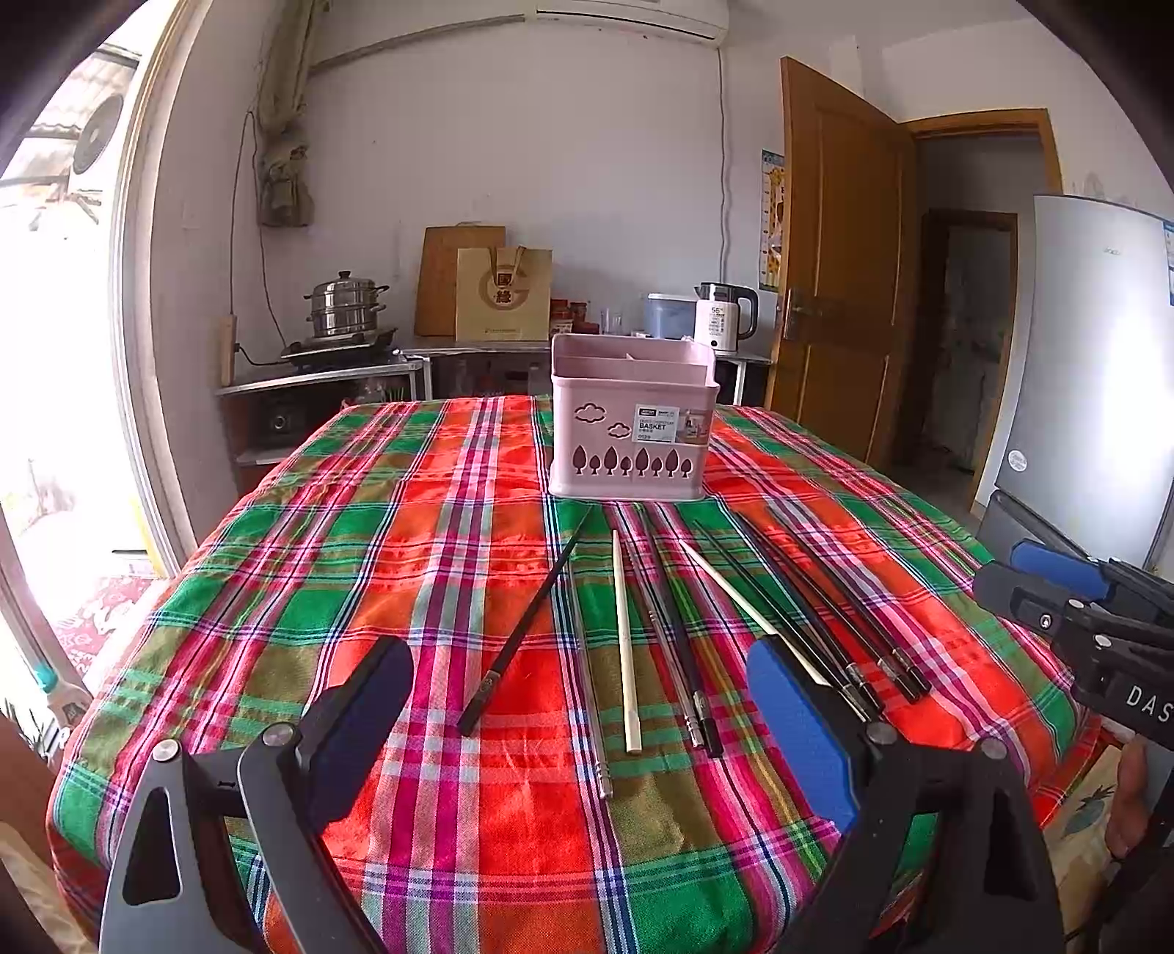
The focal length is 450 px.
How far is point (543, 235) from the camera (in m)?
1.476
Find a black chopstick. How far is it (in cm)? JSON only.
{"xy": [666, 597], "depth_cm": 28.1}
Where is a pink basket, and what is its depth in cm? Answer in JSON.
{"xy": [633, 402], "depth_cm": 37.1}
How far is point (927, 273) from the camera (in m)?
2.142
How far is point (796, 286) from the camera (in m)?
1.261
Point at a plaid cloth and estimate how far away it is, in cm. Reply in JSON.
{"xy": [413, 521], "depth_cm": 34.9}
